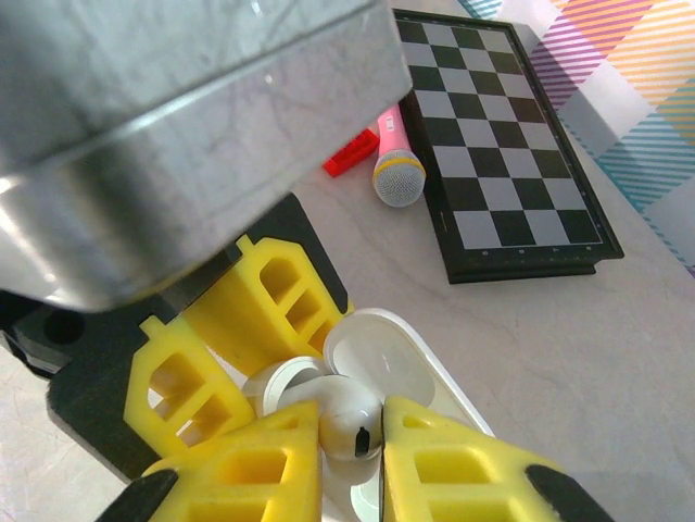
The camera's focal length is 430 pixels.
* **more distant: the open lid at (380, 353) or the point at (658, 264):** The point at (658, 264).
* **the pink toy microphone at (389, 152) depth:** 17 inches.
* **distance between the pink toy microphone at (389, 152) and the open lid at (380, 353):** 14 inches.
* **the point at (248, 360) distance from lens:** 5 inches.
